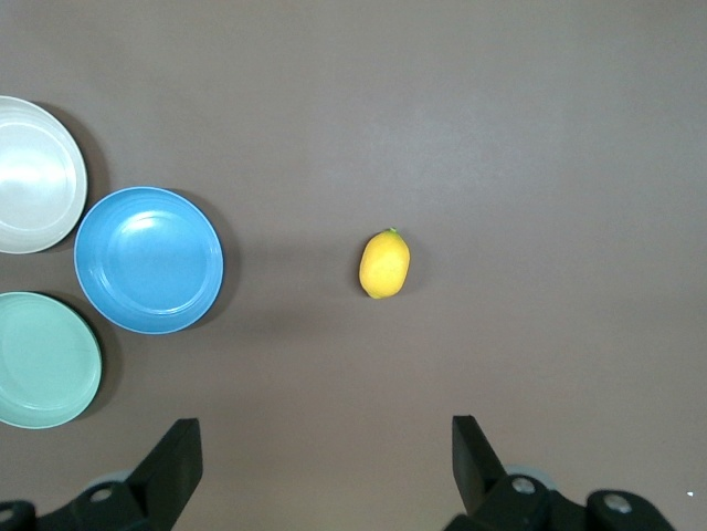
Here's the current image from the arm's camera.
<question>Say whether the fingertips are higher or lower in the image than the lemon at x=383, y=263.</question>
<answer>Lower</answer>
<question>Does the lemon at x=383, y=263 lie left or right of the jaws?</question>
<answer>Right</answer>
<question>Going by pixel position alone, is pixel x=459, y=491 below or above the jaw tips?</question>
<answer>Below</answer>
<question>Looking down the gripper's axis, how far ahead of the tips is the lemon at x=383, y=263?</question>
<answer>Approx. 35.1 centimetres</answer>
